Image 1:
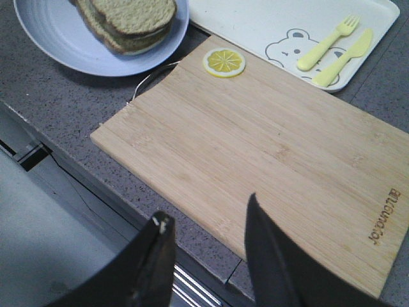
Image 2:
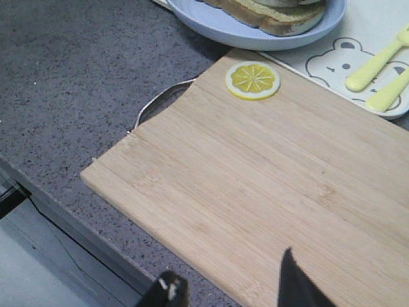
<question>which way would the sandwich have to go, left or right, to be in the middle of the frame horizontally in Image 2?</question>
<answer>Left</answer>
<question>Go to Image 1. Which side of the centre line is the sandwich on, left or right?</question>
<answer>Left</answer>
